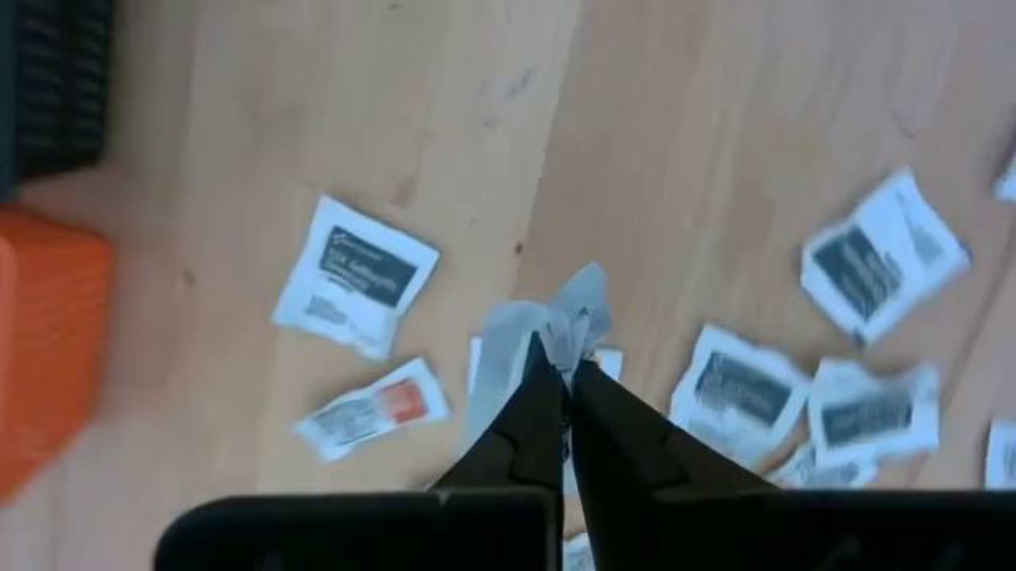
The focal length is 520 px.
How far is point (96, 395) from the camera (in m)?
0.220
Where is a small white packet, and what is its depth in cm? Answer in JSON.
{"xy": [883, 259], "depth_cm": 20.3}
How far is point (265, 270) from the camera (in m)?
0.211
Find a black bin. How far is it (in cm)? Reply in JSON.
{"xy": [54, 30], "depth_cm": 15.9}
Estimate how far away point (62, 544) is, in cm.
24.0
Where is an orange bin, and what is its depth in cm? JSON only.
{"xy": [54, 256], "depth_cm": 17.4}
